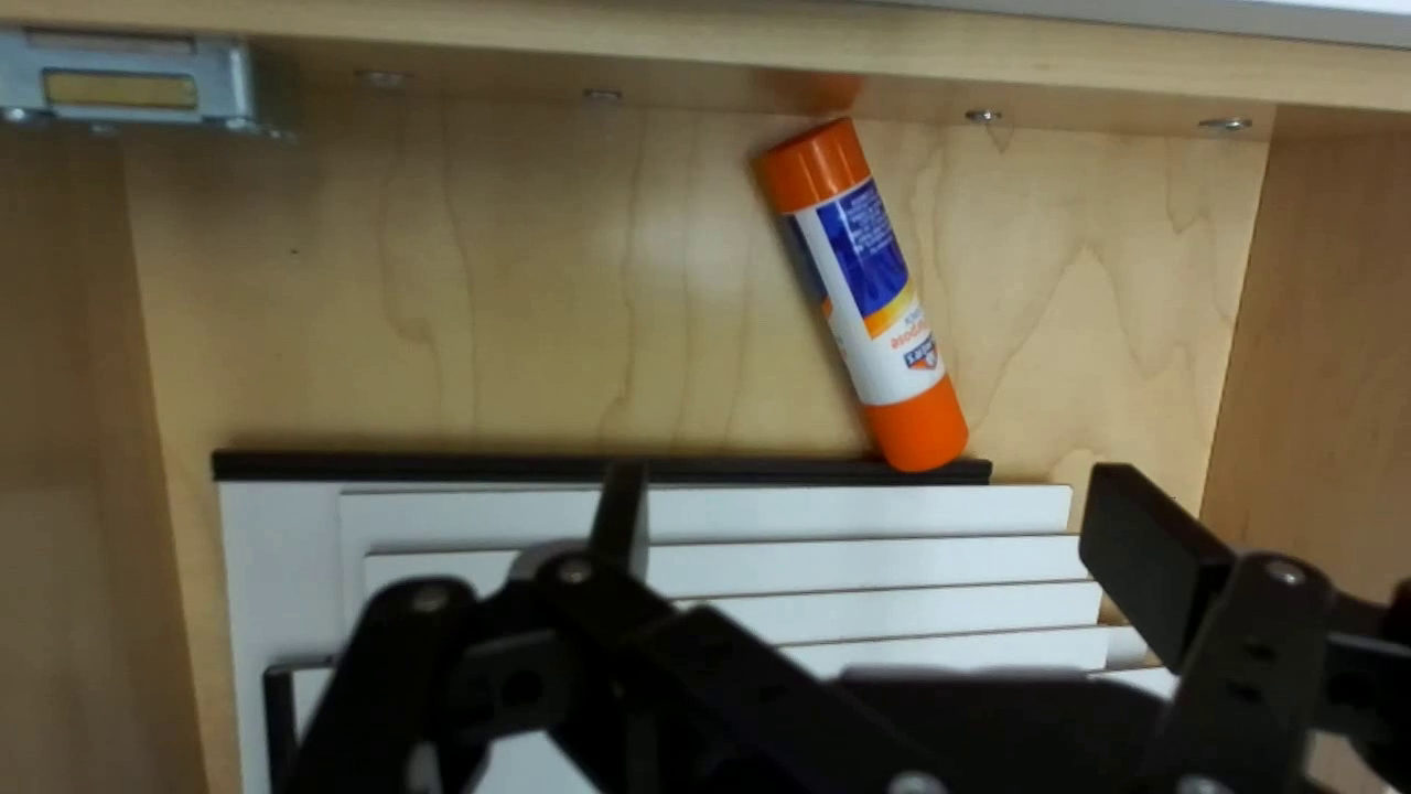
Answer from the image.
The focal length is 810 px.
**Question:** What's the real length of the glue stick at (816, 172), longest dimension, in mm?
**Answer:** ~104 mm.

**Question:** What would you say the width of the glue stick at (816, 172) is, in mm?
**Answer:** ~27 mm.

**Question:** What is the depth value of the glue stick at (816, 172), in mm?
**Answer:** ~216 mm.

